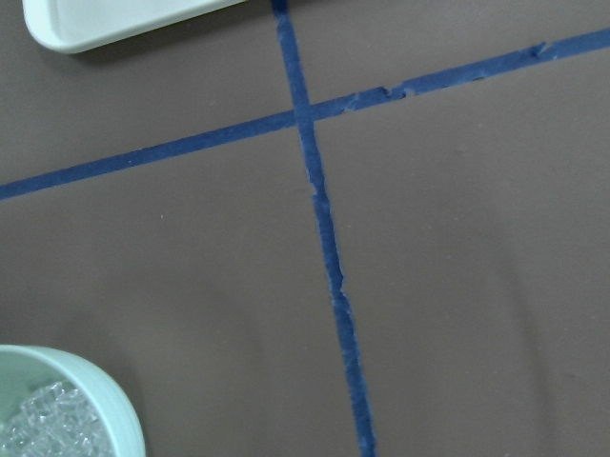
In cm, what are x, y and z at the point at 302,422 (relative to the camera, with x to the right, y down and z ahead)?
(-0.2, 11.0, 24.7)

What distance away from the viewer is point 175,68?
278 millimetres

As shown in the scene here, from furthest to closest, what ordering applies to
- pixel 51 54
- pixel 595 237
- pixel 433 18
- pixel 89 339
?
1. pixel 51 54
2. pixel 89 339
3. pixel 433 18
4. pixel 595 237

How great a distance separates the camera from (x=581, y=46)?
232mm

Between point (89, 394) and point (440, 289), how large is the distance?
0.185m

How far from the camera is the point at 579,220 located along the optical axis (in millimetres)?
226

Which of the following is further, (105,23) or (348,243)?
(105,23)

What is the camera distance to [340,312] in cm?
24.7

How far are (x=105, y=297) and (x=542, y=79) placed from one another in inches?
11.19

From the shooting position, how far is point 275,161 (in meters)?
0.261

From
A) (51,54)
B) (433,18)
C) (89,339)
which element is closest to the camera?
(433,18)

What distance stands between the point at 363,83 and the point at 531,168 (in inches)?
4.04

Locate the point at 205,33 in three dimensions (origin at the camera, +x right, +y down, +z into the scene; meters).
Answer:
(-0.063, -0.121, 0.276)

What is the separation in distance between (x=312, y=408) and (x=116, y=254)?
0.499 feet

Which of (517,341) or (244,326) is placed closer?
(517,341)

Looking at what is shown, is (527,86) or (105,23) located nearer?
(527,86)

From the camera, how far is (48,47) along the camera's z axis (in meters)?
0.283

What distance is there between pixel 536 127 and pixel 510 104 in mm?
18

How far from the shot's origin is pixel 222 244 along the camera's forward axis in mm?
264

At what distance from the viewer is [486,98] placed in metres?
0.239

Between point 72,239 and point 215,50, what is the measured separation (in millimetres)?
151

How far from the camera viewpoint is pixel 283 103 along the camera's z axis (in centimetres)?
26.2

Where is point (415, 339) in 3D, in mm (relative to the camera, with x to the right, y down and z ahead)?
(59, 61, 238)
